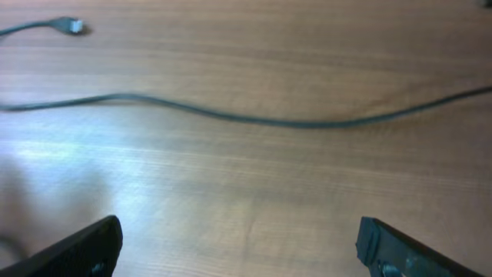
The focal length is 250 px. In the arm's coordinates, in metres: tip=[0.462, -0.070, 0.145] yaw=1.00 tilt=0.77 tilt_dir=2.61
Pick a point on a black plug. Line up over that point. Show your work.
Black plug: pixel (69, 25)
Going straight down, the gripper lands at: (250, 227)
Gap right in the picture ≈ -0.245 m
Gap up in the picture ≈ 0.255 m
Picture right, in the arm's axes = (cos(yaw), sin(yaw)) = (cos(1.00), sin(1.00)) = (0.540, 0.841)
Picture up, in the arm's axes = (-sin(yaw), cos(yaw)) = (-0.841, 0.540)
Move = gap right × picture right + gap up × picture up = -0.245 × (0.540, 0.841) + 0.255 × (-0.841, 0.540) = (-0.347, -0.068) m
Goal = tip + move = (0.462, -0.070) + (-0.347, -0.068) = (0.115, -0.138) m
Length of the move = √((-0.347)² + (-0.068)²) = 0.354 m
Lined up to begin with (within 0.02 m)? 0.354 ≥ 0.02, so no
